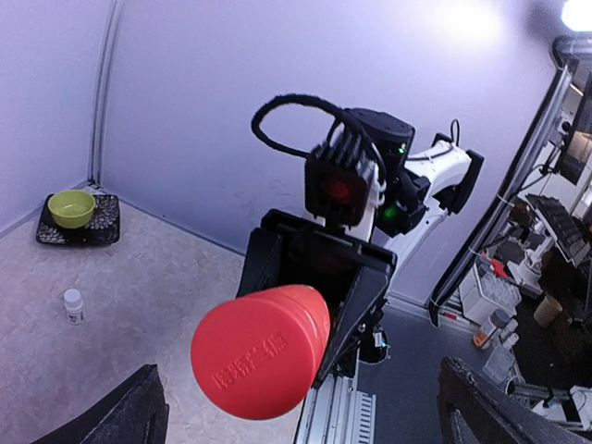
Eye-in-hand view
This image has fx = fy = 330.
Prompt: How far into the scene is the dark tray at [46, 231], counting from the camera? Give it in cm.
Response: About 55.8 cm.

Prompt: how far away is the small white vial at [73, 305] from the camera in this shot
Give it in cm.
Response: About 42.5 cm.

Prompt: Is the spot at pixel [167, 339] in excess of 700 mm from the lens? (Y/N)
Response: N.

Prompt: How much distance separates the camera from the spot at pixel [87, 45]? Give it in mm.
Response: About 589 mm.

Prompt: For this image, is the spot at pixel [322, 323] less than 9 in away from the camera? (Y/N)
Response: Y.

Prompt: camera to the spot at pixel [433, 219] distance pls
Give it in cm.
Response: About 51.1 cm.

